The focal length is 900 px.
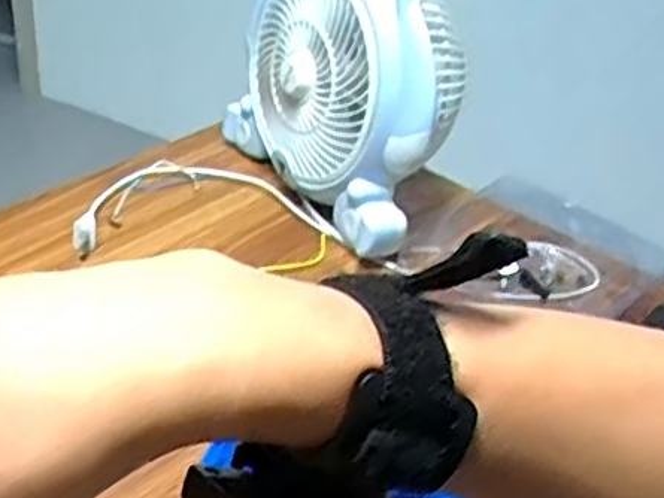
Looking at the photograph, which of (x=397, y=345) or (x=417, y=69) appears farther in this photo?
(x=417, y=69)

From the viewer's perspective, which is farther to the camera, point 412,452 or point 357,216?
point 357,216

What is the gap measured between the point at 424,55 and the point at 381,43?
38mm

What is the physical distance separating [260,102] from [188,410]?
69.8cm

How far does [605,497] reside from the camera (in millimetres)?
265

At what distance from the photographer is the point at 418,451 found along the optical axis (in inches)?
9.07

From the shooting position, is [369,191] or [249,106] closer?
[369,191]

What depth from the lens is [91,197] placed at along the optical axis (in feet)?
2.620

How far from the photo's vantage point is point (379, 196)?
76.7 cm

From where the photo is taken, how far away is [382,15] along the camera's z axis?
2.388 feet

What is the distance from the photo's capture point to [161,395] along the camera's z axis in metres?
0.202

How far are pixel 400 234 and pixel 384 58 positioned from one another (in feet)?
0.492

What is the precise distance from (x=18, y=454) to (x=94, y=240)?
59.2 centimetres

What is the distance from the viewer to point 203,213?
0.825m

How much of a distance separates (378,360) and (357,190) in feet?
1.796

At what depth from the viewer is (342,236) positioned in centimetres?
79.8

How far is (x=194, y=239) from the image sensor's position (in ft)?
2.556

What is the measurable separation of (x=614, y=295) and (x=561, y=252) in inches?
2.25

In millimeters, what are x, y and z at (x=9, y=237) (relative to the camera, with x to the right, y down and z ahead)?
(-272, -9, 753)

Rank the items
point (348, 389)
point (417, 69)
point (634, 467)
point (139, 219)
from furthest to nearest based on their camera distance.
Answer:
point (139, 219)
point (417, 69)
point (634, 467)
point (348, 389)

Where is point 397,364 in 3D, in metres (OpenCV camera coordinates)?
(0.016, 0.029, 0.226)

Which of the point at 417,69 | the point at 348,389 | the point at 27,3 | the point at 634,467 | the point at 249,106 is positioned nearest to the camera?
the point at 348,389

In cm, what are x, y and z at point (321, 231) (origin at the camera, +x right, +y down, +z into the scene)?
(-1.0, -1.6, 81.5)
